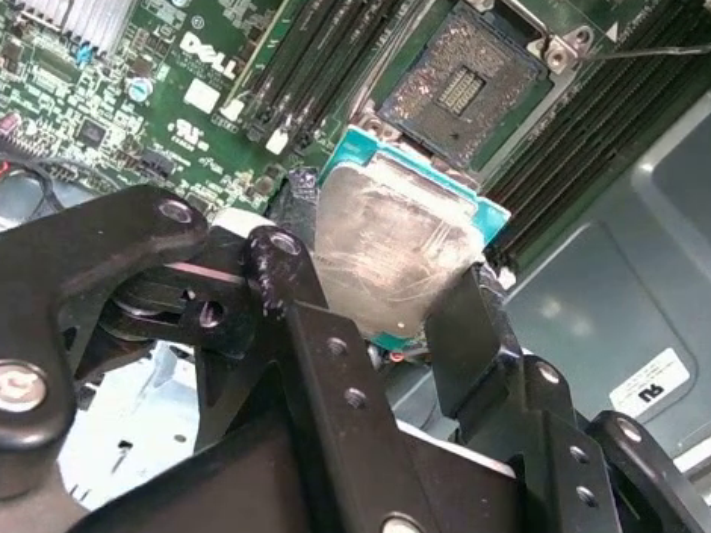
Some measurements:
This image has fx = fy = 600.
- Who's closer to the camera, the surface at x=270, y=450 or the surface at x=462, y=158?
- The surface at x=270, y=450.
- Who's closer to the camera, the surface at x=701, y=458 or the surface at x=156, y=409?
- The surface at x=701, y=458.
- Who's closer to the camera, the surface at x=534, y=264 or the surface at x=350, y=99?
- The surface at x=350, y=99.
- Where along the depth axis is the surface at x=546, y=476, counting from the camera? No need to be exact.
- 9 cm.
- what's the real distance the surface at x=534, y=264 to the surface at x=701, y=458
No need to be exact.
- 15 cm.
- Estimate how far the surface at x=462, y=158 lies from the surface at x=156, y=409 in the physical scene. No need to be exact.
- 18 cm.
